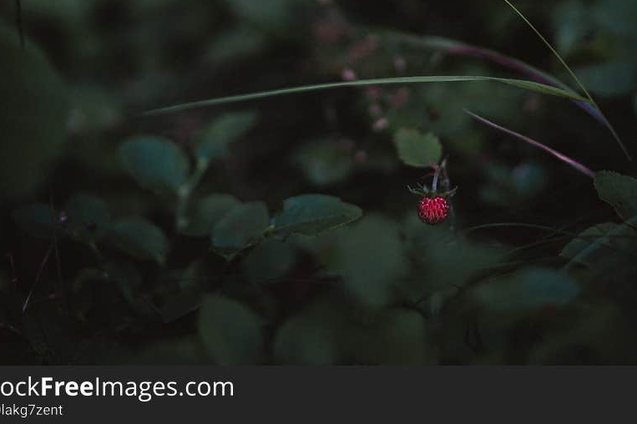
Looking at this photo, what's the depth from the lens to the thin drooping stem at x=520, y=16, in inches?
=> Estimated at 11.7 inches.
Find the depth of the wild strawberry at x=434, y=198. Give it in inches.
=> The camera is 11.6 inches from the wild strawberry at x=434, y=198.
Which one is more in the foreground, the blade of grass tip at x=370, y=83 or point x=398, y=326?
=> point x=398, y=326
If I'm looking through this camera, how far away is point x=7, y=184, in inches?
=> That's 11.0 inches.
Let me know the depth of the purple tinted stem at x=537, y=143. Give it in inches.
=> Maybe 11.8 inches.
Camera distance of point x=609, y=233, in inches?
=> Approximately 10.4 inches.
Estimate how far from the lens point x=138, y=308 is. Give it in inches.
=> The depth is 11.7 inches.
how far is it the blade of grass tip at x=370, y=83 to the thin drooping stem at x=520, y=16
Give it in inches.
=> About 2.3 inches apart.
